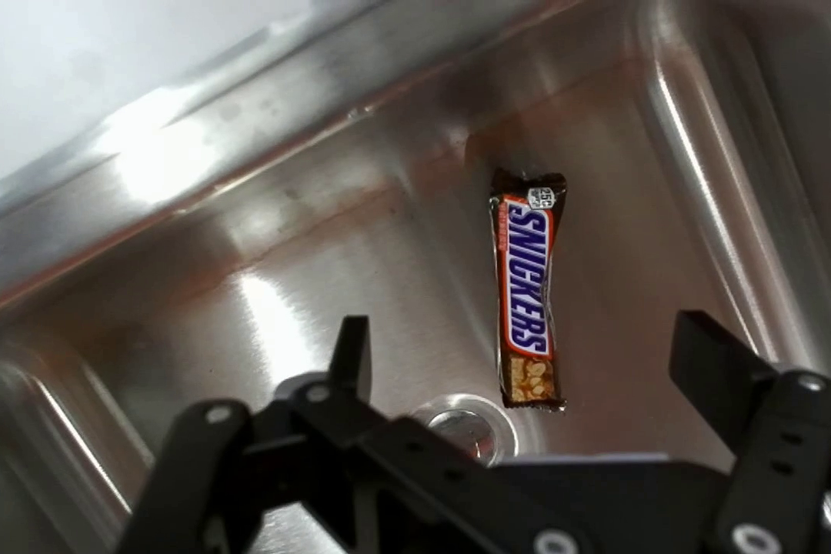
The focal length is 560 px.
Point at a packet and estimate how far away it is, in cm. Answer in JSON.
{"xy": [525, 280], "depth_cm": 28.1}
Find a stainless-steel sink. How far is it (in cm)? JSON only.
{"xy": [610, 270], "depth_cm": 29.3}
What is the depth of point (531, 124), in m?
0.277
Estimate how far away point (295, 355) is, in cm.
31.6
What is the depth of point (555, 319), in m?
0.302
